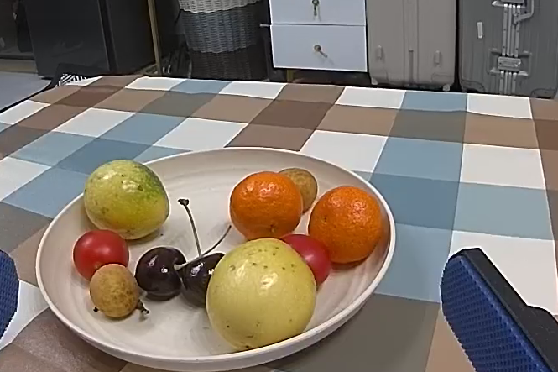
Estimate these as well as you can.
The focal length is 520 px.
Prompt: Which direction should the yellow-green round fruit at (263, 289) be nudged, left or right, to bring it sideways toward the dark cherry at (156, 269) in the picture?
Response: left

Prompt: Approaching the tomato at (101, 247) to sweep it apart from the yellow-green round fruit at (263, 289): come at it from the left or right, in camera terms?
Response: right

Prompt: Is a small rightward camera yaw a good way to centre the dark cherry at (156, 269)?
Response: no

